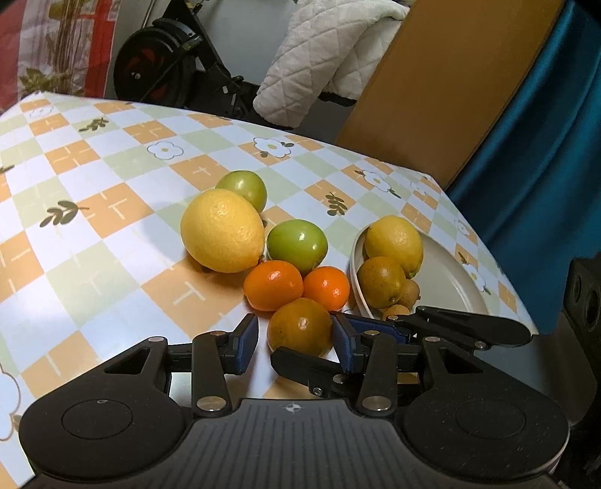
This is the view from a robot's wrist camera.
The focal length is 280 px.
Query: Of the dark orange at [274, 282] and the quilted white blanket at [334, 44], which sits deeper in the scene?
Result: quilted white blanket
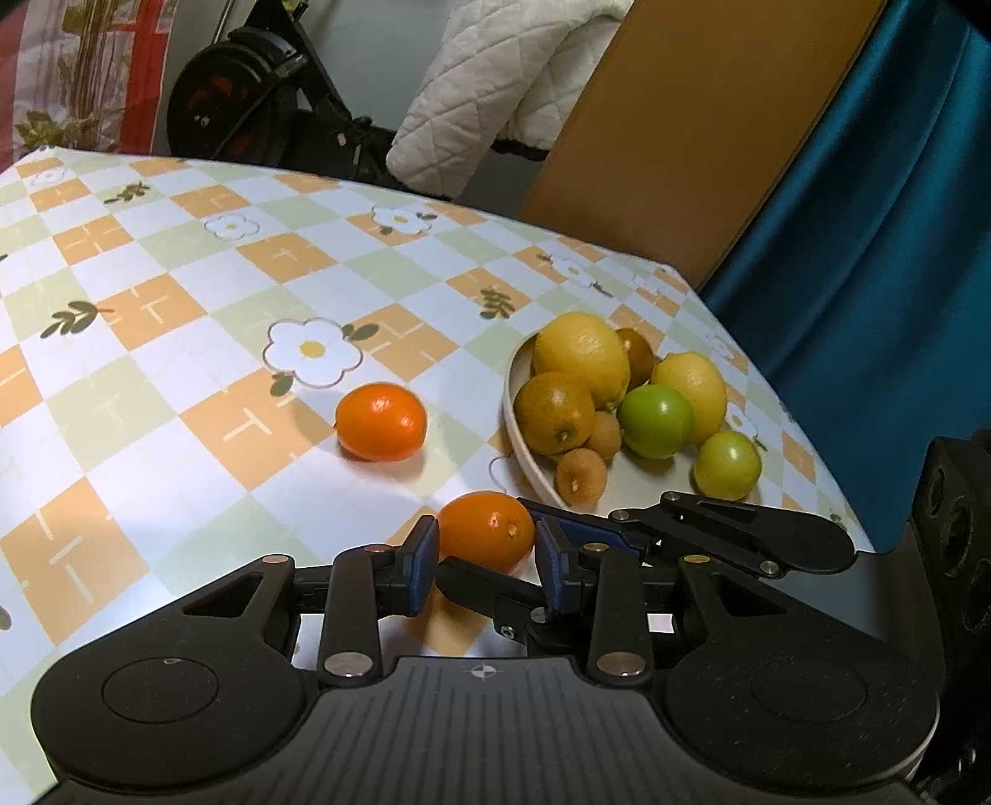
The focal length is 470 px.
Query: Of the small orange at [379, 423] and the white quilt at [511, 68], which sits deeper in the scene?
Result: white quilt
